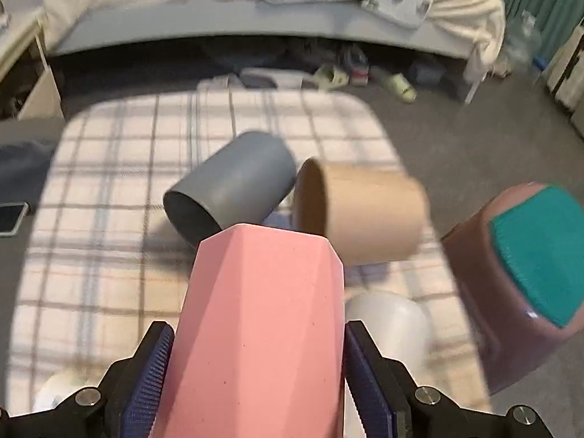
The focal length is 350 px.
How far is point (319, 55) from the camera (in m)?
1.322
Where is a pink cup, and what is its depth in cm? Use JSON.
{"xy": [257, 385], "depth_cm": 9.1}
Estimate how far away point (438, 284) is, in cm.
29.0
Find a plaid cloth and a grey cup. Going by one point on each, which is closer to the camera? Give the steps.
Plaid cloth: at (98, 259), depth ≈ 28.4 cm
Grey cup: at (230, 197), depth ≈ 25.1 cm
Comparison: 25.1 < 28.4
Closer to the camera: grey cup
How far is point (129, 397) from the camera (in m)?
0.073
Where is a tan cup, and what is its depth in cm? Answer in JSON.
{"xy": [365, 214], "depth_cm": 23.6}
